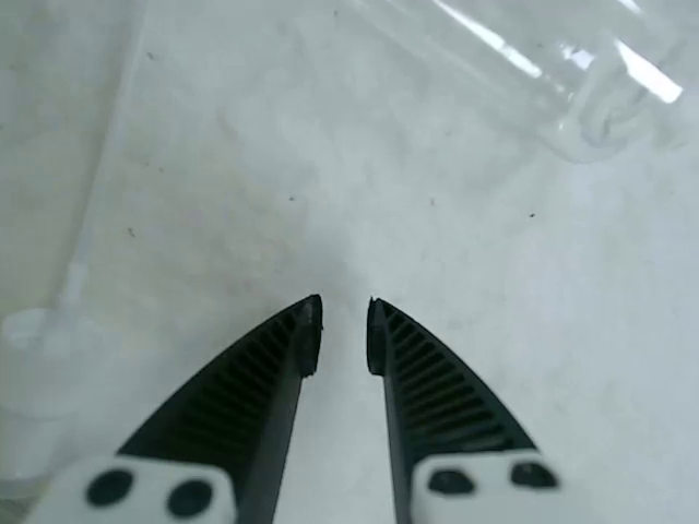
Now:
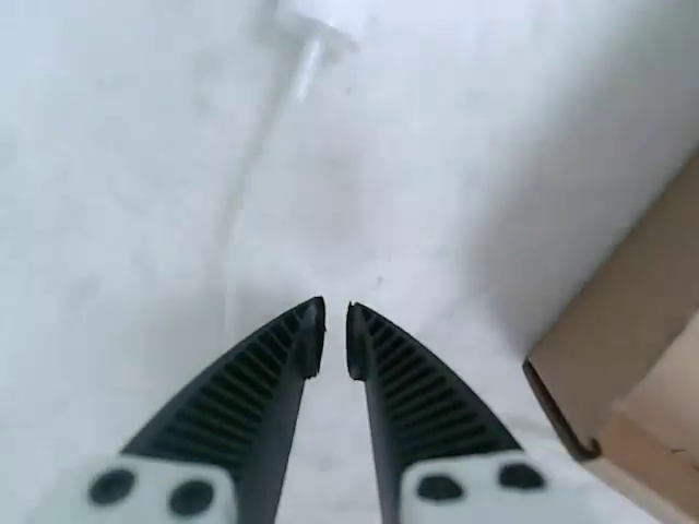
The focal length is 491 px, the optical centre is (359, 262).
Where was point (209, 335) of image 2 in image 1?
out of view
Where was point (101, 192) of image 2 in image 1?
out of view
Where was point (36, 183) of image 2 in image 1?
out of view
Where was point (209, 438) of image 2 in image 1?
on the gripper
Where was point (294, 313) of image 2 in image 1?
on the gripper
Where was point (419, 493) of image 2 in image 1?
on the gripper
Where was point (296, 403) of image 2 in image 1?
on the gripper
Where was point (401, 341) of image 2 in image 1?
on the gripper
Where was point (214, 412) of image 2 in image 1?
on the gripper
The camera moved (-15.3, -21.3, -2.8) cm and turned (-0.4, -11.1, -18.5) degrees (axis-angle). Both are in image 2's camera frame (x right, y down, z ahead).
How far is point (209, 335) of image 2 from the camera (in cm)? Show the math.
Match in image 1: out of view, so can't triangulate
Depth by eye ≈ 18.0 cm
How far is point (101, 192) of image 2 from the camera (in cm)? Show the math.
Match in image 1: out of view, so can't triangulate
Depth by eye ≈ 17.3 cm
